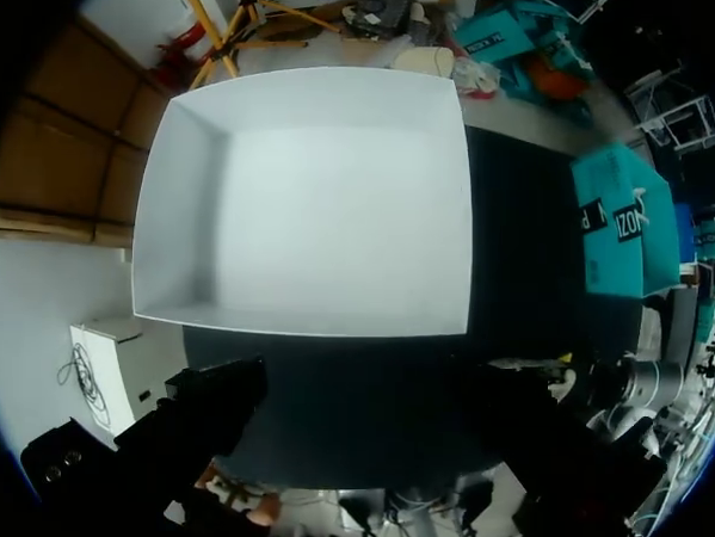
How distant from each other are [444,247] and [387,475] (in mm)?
425

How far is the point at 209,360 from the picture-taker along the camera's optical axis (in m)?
0.347

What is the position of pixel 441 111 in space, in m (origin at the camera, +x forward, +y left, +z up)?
(0.279, -0.113, 0.211)

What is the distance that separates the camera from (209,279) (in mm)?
351

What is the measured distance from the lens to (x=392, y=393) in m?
0.359

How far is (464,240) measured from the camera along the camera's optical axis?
0.753ft

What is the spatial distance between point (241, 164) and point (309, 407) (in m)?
0.406

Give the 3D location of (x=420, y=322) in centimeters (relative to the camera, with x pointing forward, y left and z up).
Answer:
(27.3, -7.1, -6.1)

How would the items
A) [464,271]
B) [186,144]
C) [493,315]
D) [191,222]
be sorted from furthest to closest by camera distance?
[493,315] → [191,222] → [186,144] → [464,271]

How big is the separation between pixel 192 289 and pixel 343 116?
1.172 ft

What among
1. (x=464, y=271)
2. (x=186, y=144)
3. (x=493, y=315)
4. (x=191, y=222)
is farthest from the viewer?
(x=493, y=315)

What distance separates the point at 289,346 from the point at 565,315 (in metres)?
0.517

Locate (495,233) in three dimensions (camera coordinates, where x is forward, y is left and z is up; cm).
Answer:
(36.8, -22.7, 5.8)

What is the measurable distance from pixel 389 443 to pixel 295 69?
1.854ft

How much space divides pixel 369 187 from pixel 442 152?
121mm

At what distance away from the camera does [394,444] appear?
0.358 m

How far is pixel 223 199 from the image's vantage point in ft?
1.156

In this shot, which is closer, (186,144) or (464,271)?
(464,271)

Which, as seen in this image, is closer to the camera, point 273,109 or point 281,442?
point 273,109

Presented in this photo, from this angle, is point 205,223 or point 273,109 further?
point 205,223

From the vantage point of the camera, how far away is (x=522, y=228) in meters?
0.370

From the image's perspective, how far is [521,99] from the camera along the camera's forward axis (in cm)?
107.7

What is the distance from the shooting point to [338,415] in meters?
0.355
